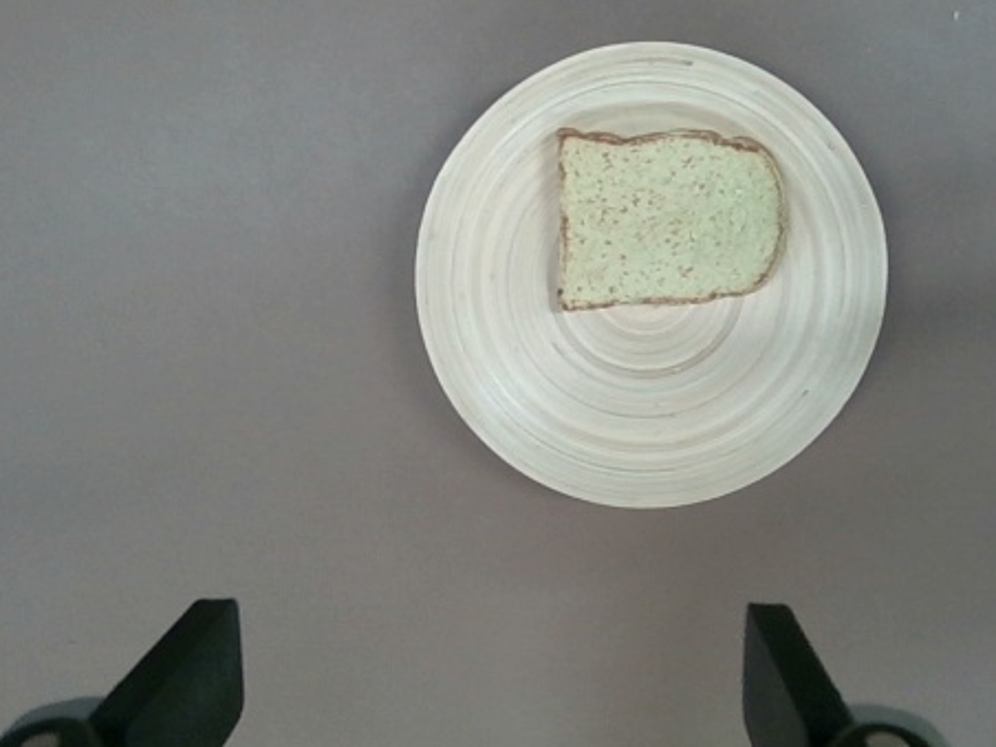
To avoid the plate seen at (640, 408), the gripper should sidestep left.
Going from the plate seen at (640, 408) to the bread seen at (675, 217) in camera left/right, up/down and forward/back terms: 1.8 centimetres to the right, 12.7 centimetres up and 4.2 centimetres back.
